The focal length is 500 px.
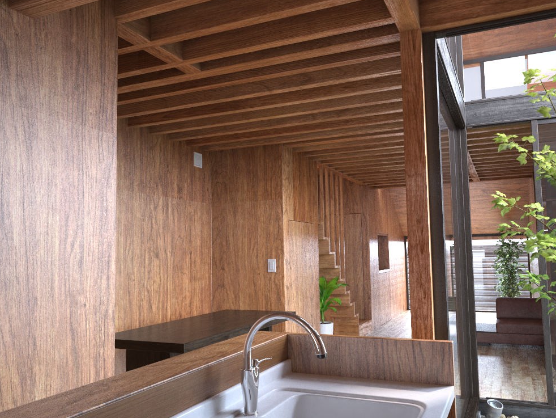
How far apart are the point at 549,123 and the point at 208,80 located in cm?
278

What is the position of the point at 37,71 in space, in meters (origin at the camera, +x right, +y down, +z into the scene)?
(-0.90, -0.51, 1.88)

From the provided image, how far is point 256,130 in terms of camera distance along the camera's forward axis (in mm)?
4365

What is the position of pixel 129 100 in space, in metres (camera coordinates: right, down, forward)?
(-1.02, -0.75, 3.48)

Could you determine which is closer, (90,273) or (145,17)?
(90,273)

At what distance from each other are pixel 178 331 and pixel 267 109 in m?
1.81

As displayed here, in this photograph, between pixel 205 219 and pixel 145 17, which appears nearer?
pixel 145 17

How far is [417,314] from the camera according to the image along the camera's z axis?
7.68 ft

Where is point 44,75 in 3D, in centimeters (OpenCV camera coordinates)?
(-88, -50, 191)

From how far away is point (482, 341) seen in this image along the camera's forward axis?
252 inches

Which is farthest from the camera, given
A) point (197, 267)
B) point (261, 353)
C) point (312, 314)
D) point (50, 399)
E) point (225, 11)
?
point (312, 314)

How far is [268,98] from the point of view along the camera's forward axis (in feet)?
12.0

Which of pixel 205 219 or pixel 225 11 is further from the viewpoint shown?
pixel 205 219

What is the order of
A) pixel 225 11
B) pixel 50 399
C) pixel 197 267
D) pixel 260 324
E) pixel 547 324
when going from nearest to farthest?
pixel 50 399
pixel 260 324
pixel 225 11
pixel 547 324
pixel 197 267

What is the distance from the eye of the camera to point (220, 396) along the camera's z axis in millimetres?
1330

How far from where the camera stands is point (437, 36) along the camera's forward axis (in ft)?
8.14

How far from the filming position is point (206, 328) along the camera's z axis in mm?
3487

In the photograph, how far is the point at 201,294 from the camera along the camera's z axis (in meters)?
5.05

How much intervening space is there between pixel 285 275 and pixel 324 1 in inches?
124

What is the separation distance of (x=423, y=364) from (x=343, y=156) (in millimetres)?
4220

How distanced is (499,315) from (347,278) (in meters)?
2.32

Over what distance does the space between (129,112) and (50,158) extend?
2005 mm

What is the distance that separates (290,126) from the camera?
449 centimetres
